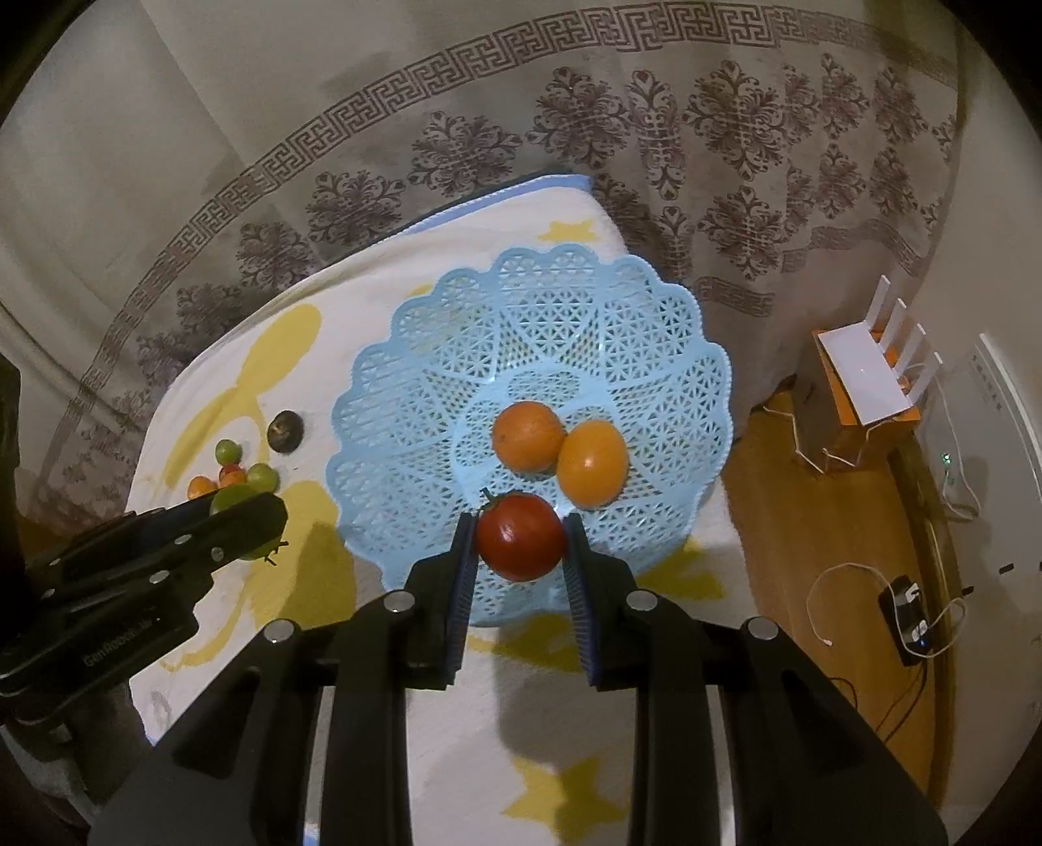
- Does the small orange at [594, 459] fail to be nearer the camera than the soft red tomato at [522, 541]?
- yes
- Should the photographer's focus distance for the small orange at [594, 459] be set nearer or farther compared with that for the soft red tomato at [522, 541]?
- farther
